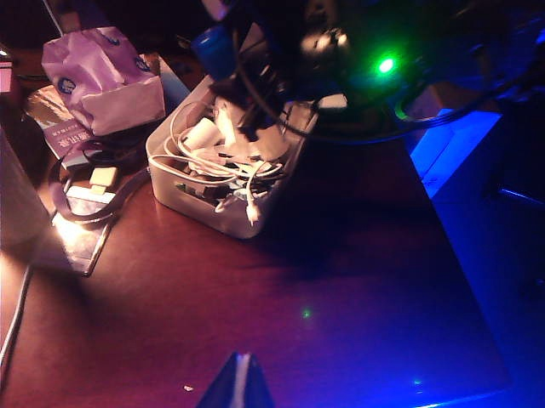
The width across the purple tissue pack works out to 5 inches.
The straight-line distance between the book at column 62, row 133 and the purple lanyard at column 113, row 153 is 3 inches.
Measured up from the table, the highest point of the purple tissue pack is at 4 inches.
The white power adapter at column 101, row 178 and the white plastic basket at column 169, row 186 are 4 inches apart.
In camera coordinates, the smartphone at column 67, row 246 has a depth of 17 inches.
